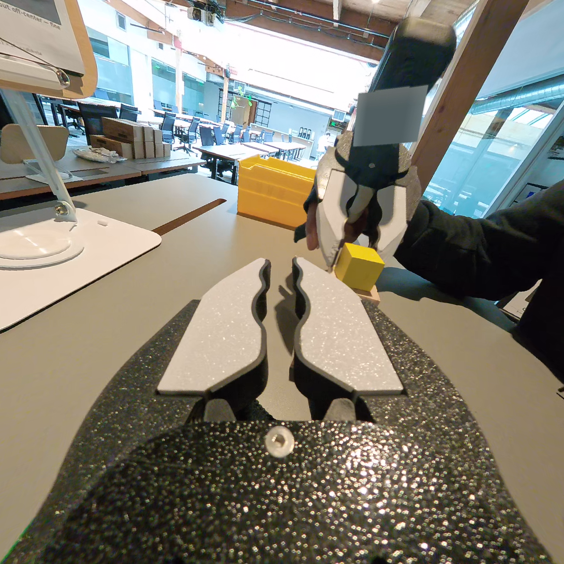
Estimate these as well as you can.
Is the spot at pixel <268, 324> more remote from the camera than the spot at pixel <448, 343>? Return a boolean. false
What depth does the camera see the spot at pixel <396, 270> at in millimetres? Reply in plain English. About 457 millimetres from the camera.
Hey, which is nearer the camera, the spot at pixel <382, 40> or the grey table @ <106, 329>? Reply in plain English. The grey table @ <106, 329> sits closer.
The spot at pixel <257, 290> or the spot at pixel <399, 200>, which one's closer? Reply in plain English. the spot at pixel <257, 290>
